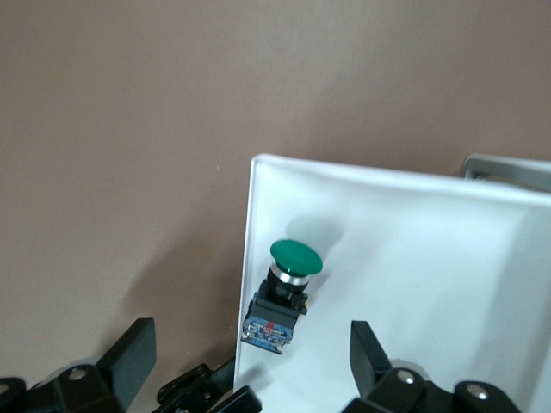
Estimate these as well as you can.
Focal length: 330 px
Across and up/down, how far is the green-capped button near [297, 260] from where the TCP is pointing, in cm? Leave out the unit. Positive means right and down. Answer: [2.5, -1.5]
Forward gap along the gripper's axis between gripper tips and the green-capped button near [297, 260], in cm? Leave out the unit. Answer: 7.2
